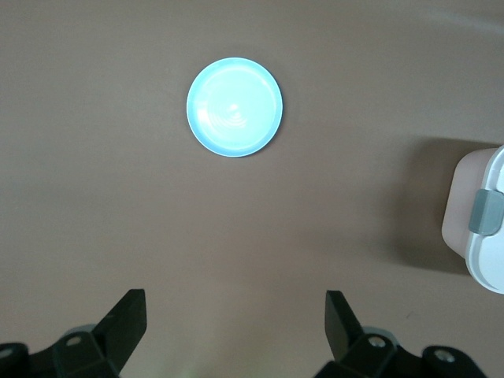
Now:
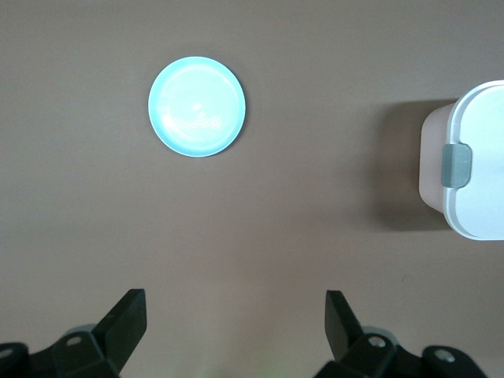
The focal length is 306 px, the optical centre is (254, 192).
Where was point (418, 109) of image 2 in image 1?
[455, 148]
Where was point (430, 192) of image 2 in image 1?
[453, 234]
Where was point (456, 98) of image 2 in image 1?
[499, 144]
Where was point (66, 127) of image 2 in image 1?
[105, 105]
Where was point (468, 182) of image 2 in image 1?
[497, 232]
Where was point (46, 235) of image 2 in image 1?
[66, 204]
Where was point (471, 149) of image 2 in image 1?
out of view
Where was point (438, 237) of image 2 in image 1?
[454, 281]
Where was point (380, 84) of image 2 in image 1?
[421, 116]
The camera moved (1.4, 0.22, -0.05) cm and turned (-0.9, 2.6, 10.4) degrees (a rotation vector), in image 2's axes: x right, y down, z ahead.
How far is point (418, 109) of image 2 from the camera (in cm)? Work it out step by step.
In image 1: (455, 148)
Lens distortion: small
With the camera's turn undone = (455, 148) rotated by (0.9, -2.6, -10.4) degrees = (425, 111)
Parallax in x = 425 - 418 = 7 px, too small to triangulate
Estimated depth ≈ 58.4 cm
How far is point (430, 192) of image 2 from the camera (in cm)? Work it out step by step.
In image 1: (453, 234)
Lens distortion: small
With the camera's turn undone = (453, 234) rotated by (0.9, -2.6, -10.4) degrees = (437, 194)
Parallax in x = 437 - 430 = 7 px, too small to triangulate
Estimated depth ≈ 54.8 cm
